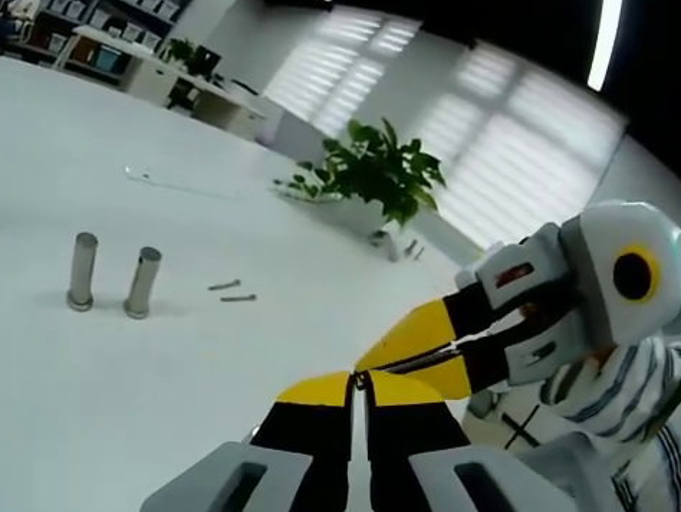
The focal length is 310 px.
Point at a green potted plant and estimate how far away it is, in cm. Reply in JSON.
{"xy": [377, 179], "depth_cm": 90.5}
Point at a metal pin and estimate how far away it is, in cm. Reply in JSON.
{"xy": [150, 258], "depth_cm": 19.8}
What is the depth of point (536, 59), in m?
2.172
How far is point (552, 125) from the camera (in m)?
2.118
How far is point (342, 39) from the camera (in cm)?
334.6
